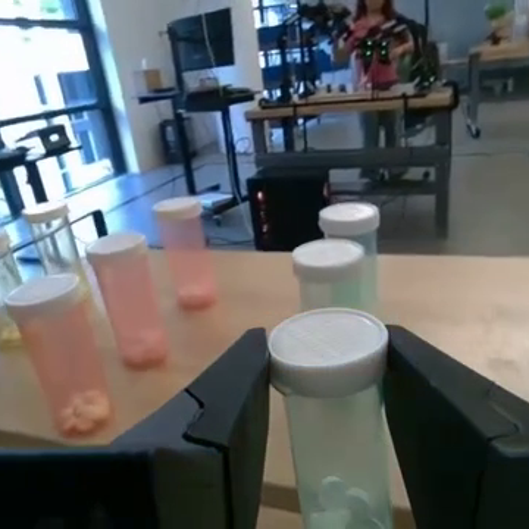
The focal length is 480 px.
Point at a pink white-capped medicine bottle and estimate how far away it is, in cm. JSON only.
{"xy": [178, 212], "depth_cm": 25.5}
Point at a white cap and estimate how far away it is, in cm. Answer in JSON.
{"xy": [328, 343], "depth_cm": 9.7}
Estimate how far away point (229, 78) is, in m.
3.625
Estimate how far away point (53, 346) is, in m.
0.176
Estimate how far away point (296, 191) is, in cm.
276.9
